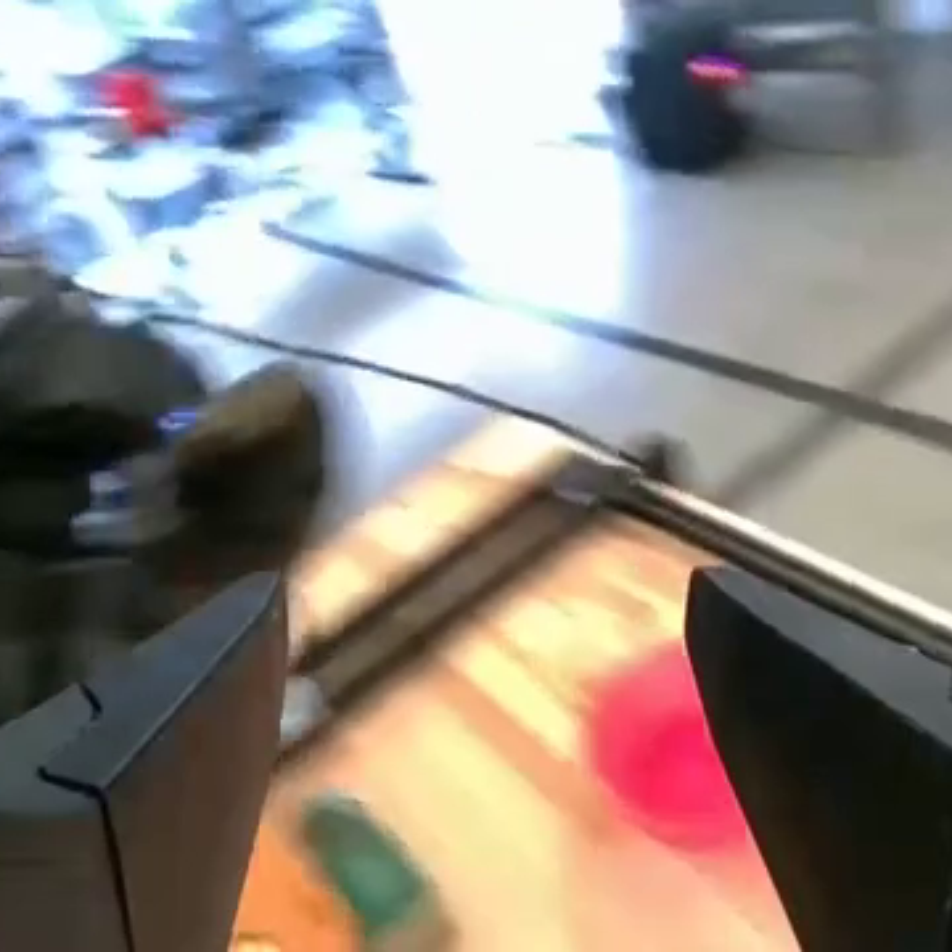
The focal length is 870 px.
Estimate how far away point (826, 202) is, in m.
2.828
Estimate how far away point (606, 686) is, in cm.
51.1
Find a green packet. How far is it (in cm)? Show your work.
Position in the image: (371, 873)
Edges: (341, 895), (406, 856)
Span in pixels = √((406 − 341)² + (895 − 856)²) = 76 px
Actual span ≈ 4.0 cm
Distance = focal length × actual span ÷ span in pixels = 870 × 4.0 ÷ 76 = 45.8 cm
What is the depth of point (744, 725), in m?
0.092
